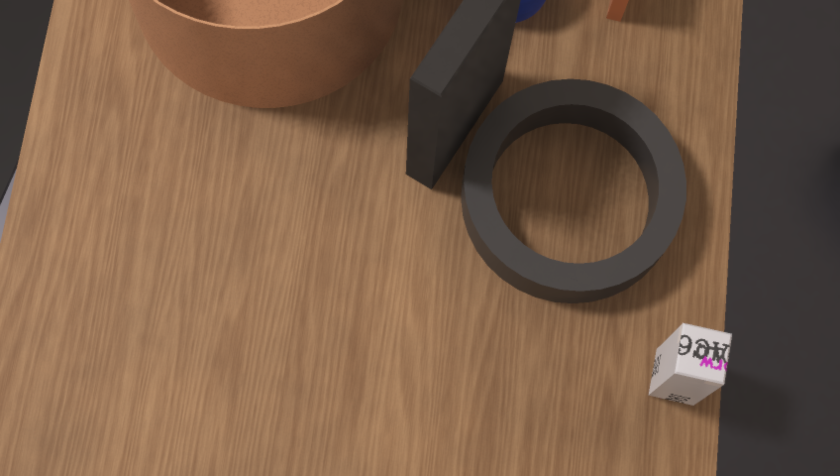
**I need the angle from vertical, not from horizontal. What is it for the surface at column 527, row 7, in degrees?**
4

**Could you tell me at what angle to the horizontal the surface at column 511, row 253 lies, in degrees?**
0

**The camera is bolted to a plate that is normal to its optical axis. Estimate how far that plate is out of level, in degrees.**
16

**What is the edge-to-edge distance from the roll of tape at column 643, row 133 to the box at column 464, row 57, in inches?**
0.2

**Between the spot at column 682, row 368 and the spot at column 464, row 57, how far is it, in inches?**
6.1

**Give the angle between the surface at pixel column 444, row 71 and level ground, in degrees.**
0

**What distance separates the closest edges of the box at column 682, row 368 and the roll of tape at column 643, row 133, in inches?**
1.2

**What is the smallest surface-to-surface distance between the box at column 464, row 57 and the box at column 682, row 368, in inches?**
5.0

